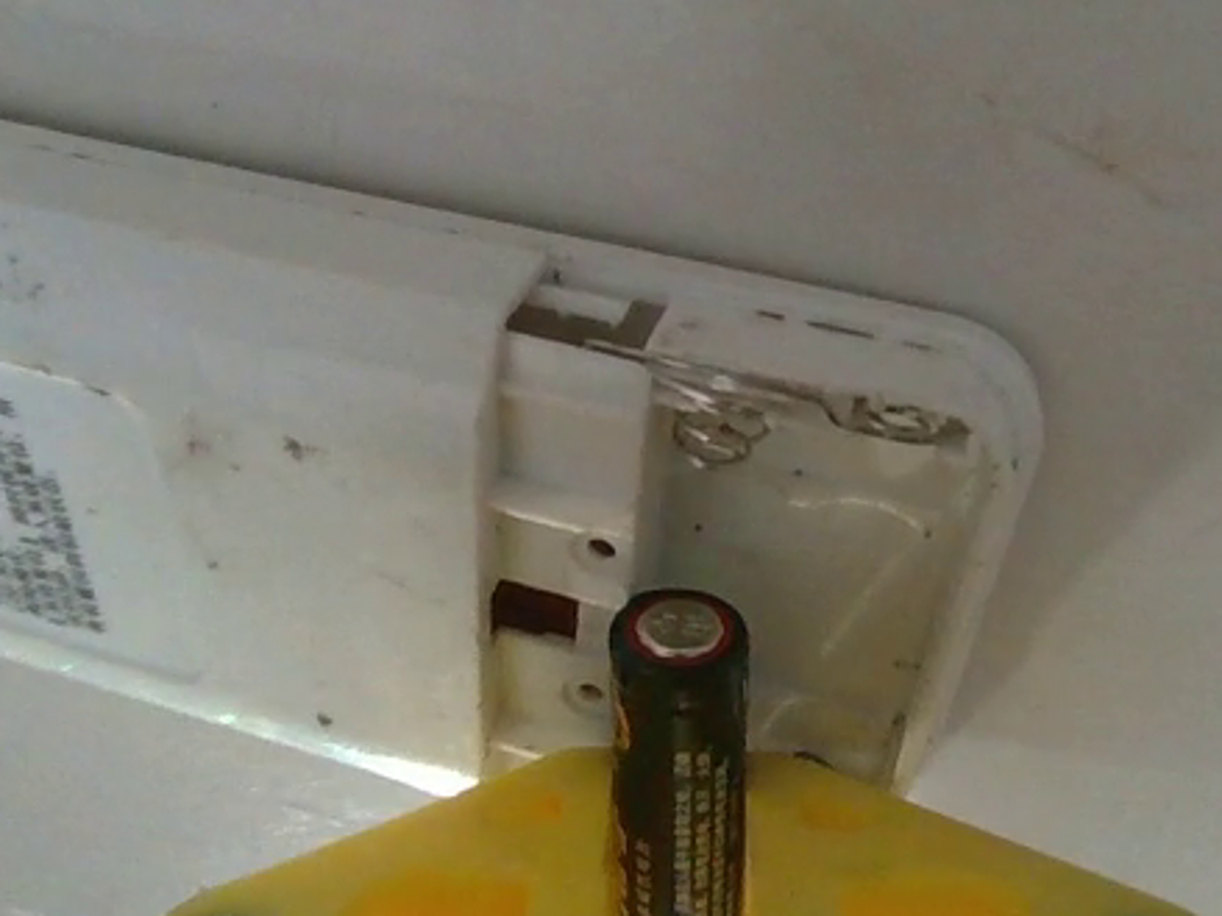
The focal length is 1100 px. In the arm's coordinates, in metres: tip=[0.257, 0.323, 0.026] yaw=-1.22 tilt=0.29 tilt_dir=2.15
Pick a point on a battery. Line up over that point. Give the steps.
Battery: pixel (677, 636)
Spot straight below the gripper: (683, 803)
Error right in the image ≈ 0.001 m
Error up in the image ≈ 0.023 m
Image right, in the arm's axes = (cos(yaw), sin(yaw)) = (cos(-1.22), sin(-1.22)) = (0.344, -0.939)
Image up, in the arm's axes = (-sin(yaw), cos(yaw)) = (0.939, 0.344)
Move = error right * image right + error up * image up = 0.001 * (0.344, -0.939) + 0.023 * (0.939, 0.344) = (0.022, 0.007) m
New position = tip + move = (0.257, 0.323) + (0.022, 0.007) = (0.279, 0.330) m
Distance to move = sqrt(0.022^2 + 0.007^2) = 0.023 m
Lined up already (within 0.02 m)? 0.023 >= 0.02, so no
